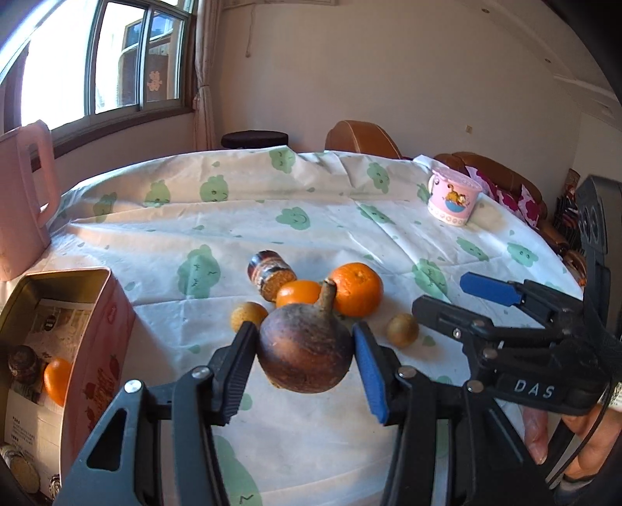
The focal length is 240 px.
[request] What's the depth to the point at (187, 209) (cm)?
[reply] 29.7
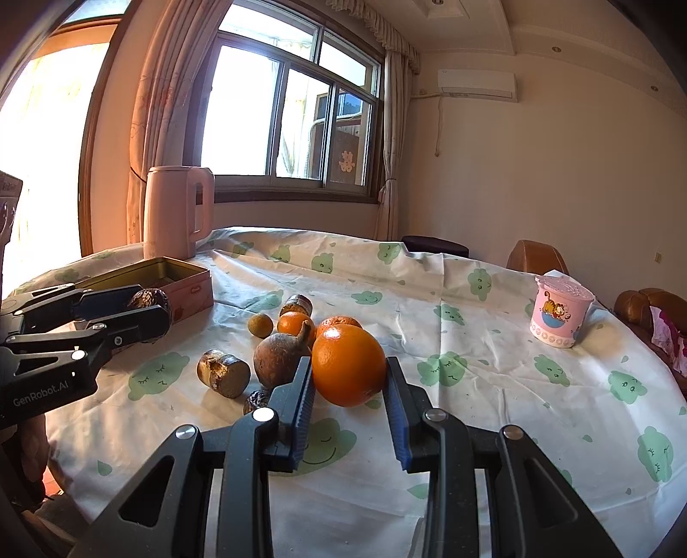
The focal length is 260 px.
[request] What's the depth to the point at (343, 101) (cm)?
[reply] 179.7
